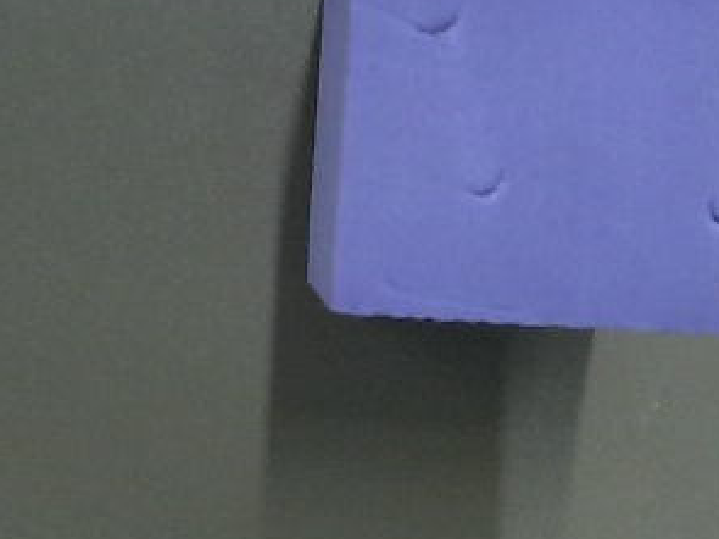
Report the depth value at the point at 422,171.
Around 164 millimetres
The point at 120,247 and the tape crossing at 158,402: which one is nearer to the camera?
Not visible
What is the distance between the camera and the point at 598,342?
Around 230 millimetres
